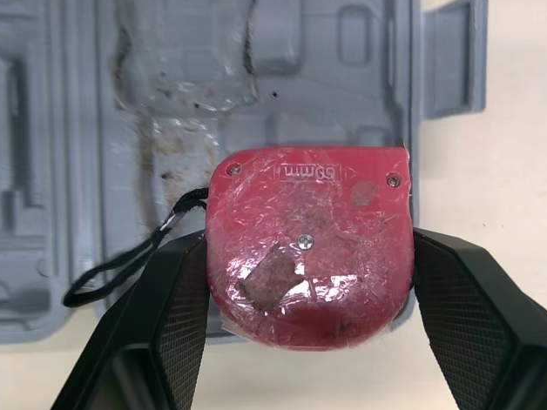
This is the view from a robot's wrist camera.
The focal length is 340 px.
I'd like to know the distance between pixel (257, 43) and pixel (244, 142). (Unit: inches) 1.7 inches
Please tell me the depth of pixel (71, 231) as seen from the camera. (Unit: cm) 13.4 centimeters
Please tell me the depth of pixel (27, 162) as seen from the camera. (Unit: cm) 13.1 centimeters
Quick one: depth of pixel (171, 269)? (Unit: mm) 76 millimeters
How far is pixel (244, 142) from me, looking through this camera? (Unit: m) 0.142 meters
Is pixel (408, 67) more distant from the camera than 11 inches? nope
